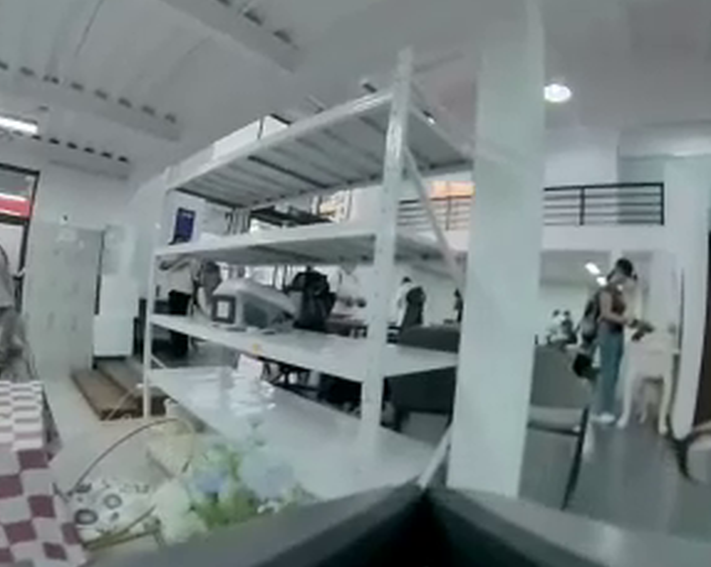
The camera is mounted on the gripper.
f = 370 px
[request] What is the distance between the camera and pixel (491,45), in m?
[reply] about 1.369 m
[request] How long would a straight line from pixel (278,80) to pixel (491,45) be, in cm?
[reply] about 167.6 cm
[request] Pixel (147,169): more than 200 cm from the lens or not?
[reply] yes
